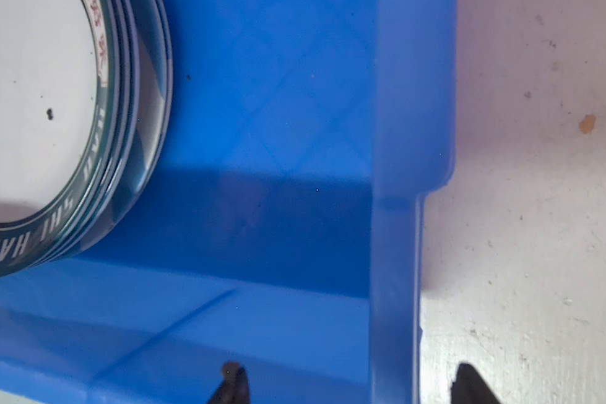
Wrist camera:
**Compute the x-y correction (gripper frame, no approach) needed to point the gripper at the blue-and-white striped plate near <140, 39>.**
Left 10.2 centimeters, up 4.1 centimeters

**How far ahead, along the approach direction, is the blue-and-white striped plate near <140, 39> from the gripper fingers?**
14.7 centimeters

